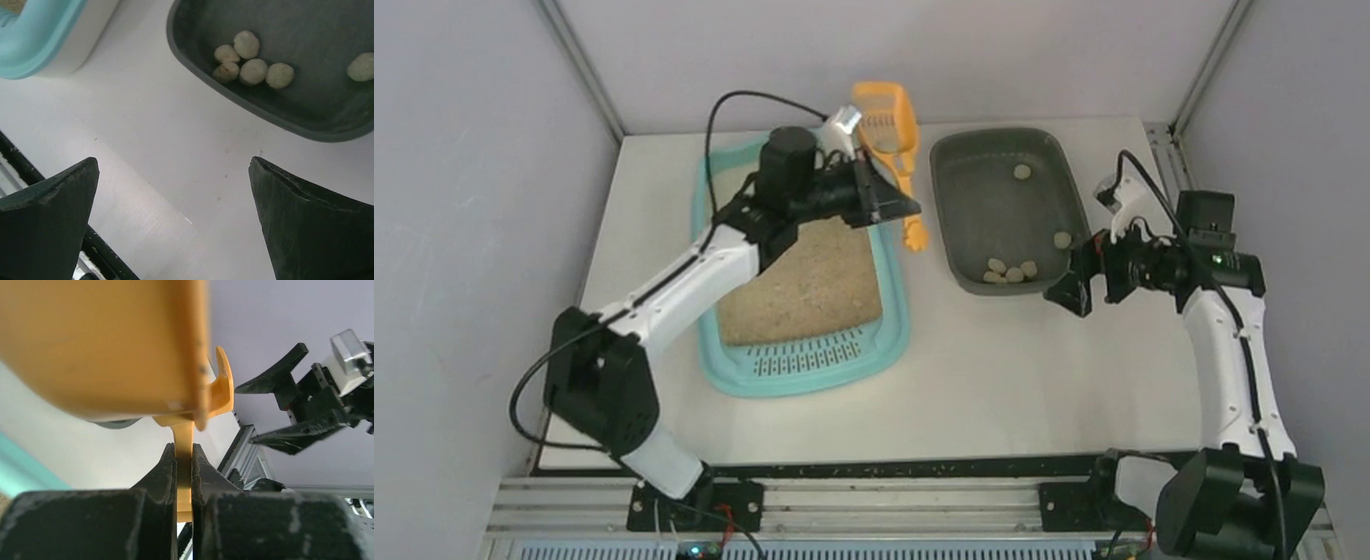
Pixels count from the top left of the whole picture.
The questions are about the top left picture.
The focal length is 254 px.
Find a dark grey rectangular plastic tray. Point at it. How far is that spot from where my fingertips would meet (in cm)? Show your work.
Where the fingertips would meet: at (173, 162), depth ≈ 14.9 cm
Dark grey rectangular plastic tray: at (303, 11), depth ≈ 31.4 cm
Ahead = object depth − fingertip depth = 31.4 − 14.9 = 16.5 cm
Right of the fingertips ≈ 16.2 cm
Down from the fingertips ≈ -17.1 cm
Straight-line distance = √(ahead² + right² + down²) = √(16.5² + 16.2² + (-17.1)²) = 28.8 cm
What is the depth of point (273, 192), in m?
0.115
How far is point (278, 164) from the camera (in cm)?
31.0
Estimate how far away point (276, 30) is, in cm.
32.1
